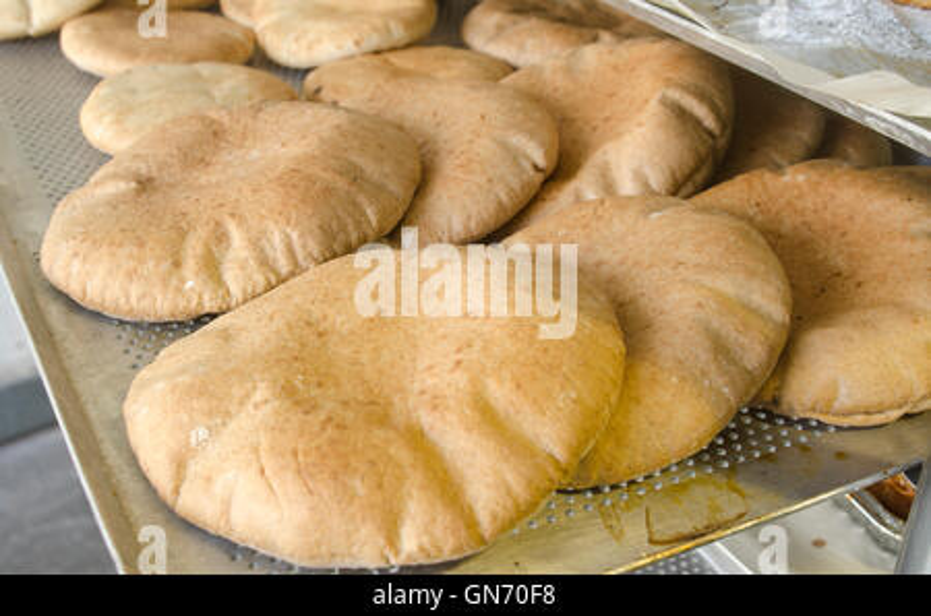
[INFO] the golden brown crust at (x=369, y=422) measured length: 17.0cm
[INFO] the golden brown crust at (x=369, y=422) depth value: 48.9cm
